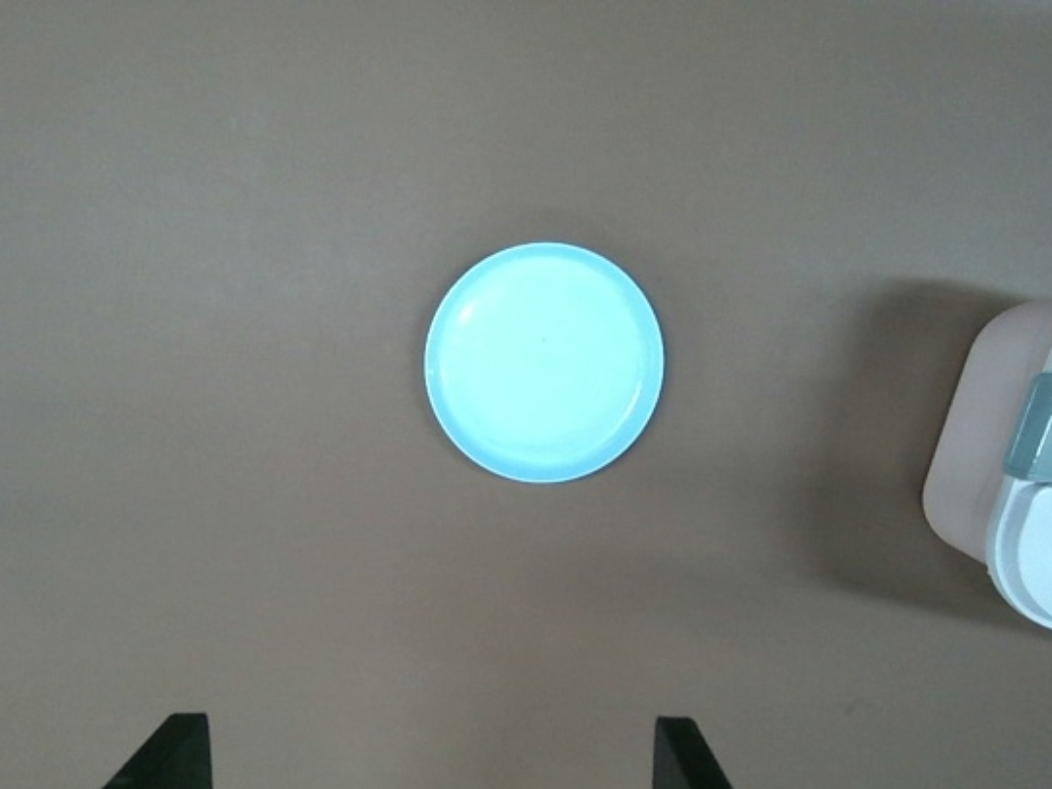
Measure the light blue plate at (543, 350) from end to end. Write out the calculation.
Physical span ≈ 18.4 cm
Opposite edges: (424, 362), (662, 362)
Span in the image = 662 − 424 = 238 px
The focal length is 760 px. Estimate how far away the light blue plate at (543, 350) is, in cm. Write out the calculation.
Depth = focal length × physical span ÷ span in the image = 760 × 18.4 ÷ 238 = 58.8 cm
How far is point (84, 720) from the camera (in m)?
0.672
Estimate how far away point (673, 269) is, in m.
0.588
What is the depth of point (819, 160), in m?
0.570
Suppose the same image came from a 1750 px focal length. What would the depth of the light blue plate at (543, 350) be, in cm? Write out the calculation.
Depth = focal length × physical span ÷ span in the image = 1750 × 18.4 ÷ 238 = 135.3 cm
